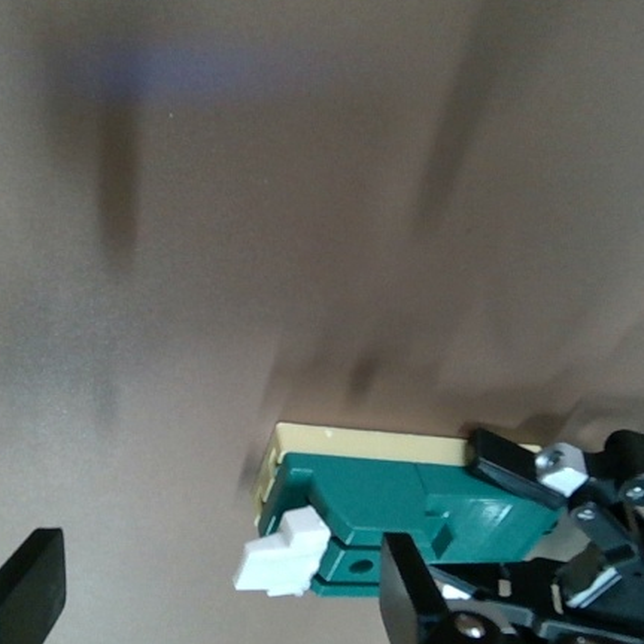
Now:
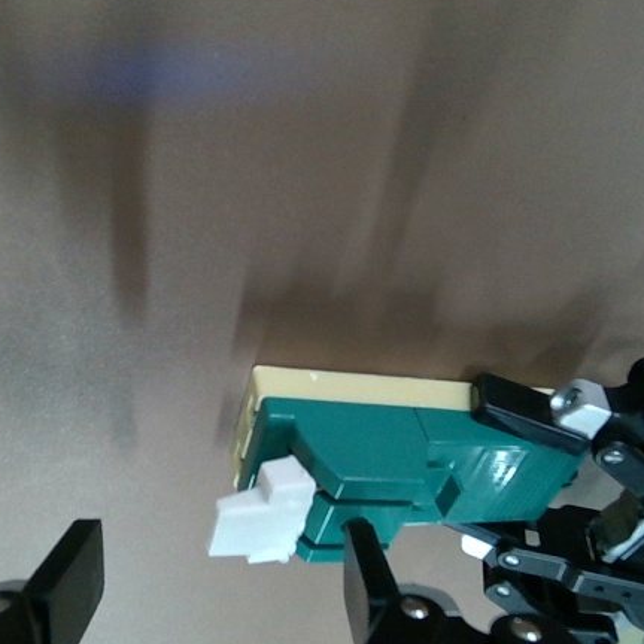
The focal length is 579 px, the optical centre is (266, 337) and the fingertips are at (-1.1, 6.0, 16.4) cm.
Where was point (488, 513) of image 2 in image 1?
[477, 556]
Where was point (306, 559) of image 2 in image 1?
[318, 594]
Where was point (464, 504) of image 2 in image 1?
[456, 548]
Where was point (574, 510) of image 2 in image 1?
[544, 562]
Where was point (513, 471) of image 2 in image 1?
[499, 521]
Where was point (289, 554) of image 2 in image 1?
[303, 589]
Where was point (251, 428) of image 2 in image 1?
[273, 477]
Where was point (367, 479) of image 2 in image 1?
[373, 528]
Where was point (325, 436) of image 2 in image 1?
[338, 488]
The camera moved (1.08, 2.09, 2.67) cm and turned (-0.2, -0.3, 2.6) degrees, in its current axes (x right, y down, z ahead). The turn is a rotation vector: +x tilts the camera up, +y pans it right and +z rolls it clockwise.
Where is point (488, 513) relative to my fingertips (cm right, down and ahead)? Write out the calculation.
In image 1: (477, 556)
Lens distortion: small
With the camera's turn undone = (477, 556) rotated by (0.2, 0.3, -2.6) degrees = (490, 544)
Disparity in y = 544 - 513 = 31 px
Pixels from centre = 544 - 337 = 207 px
Depth = (focal length · move down - pixels from centre · move ahead) / disparity = (579 · 2.09 - 207 · 2.67) / 31 = (1210.11 - 552.69) / 31 = 657.42 / 31 = 21.2 cm
Right of the camera = (x - centre x) · depth / focal length = (488 - 266) · 21.2 / 579 = 8.1 cm
Down from the camera = (y - centre y) · depth / focal length = (513 - 337) · 21.2 / 579 = 6.4 cm
From the fingertips = (right, down, depth) - fingertips = (8.1, 6.4, 21.2) - (-1.1, 6.0, 16.4) = (9.2, 0.4, 4.8) cm
Between the fingers? no
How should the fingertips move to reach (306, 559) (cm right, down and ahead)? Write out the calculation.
In image 1: (318, 594)
Lens distortion: small
With the camera's turn undone = (318, 594) rotated by (0.2, 0.3, -2.6) degrees = (333, 589)
Disparity in y = 589 - 559 = 30 px
Pixels from centre = 589 - 337 = 252 px
Depth = (focal length · move down - pixels from centre · move ahead) / disparity = (579 · 2.09 - 252 · 2.67) / 30 = (1210.11 - 672.84) / 30 = 537.27 / 30 = 17.9 cm
Right of the camera = (x - centre x) · depth / focal length = (306 - 266) · 17.9 / 579 = 1.2 cm
Down from the camera = (y - centre y) · depth / focal length = (559 - 337) · 17.9 / 579 = 6.9 cm
From the fingertips = (right, down, depth) - fingertips = (1.2, 6.9, 17.9) - (-1.1, 6.0, 16.4) = (2.3, 0.9, 1.5) cm
Between the fingers? maybe
